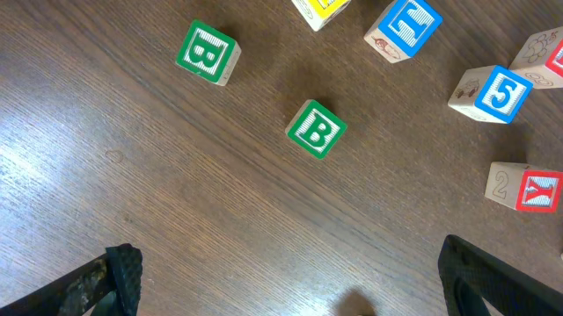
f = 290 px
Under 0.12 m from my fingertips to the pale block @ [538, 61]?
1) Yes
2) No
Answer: 2
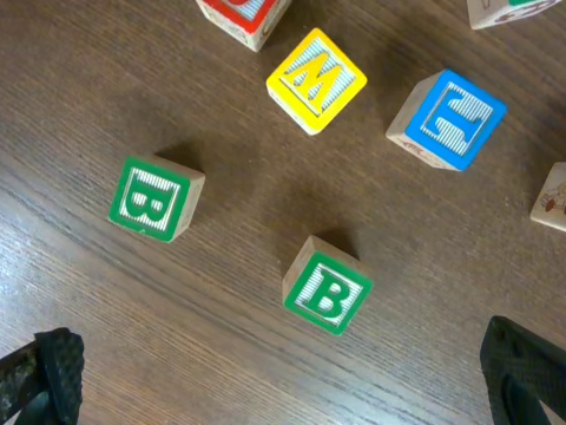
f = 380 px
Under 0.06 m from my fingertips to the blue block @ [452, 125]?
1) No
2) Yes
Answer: 1
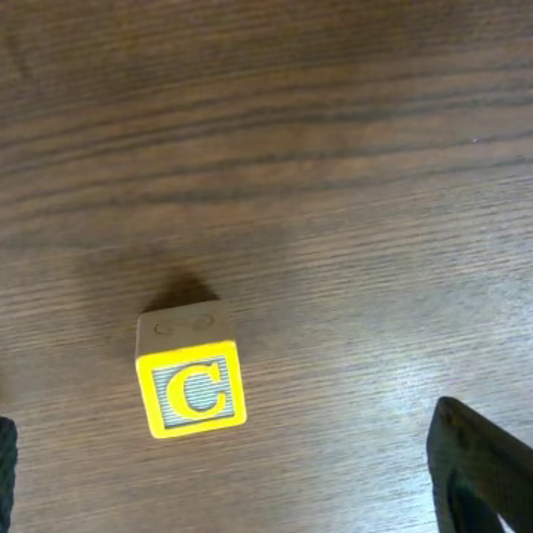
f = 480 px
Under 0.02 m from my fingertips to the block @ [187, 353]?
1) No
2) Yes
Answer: 1
